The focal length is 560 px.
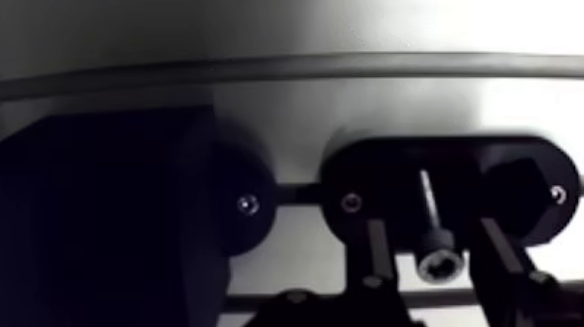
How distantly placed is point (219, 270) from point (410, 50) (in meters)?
0.108

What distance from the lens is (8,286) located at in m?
0.161

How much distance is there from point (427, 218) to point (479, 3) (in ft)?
0.272

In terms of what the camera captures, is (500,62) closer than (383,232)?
No

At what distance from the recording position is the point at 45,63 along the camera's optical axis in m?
0.211

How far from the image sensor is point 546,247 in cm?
22.2

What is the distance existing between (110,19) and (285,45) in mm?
69

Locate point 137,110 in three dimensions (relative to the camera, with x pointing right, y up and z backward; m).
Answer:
(-0.060, 0.021, -0.213)

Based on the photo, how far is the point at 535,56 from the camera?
205 millimetres

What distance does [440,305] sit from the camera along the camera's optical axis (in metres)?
0.233

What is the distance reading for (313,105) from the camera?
210 mm

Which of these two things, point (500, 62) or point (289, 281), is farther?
point (289, 281)

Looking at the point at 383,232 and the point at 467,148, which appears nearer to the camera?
the point at 383,232

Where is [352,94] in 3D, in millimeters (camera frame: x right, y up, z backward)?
(22, 26, -208)

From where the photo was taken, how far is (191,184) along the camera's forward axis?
0.572 feet

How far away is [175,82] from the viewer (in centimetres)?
21.3

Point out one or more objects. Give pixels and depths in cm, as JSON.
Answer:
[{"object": "black oval holder", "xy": [527, 177], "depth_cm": 18.9}, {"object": "dark cube-shaped block", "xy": [82, 257], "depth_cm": 15.6}, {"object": "slotted table", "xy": [301, 10], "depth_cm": 20.0}]

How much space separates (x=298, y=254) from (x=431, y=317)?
6.6cm
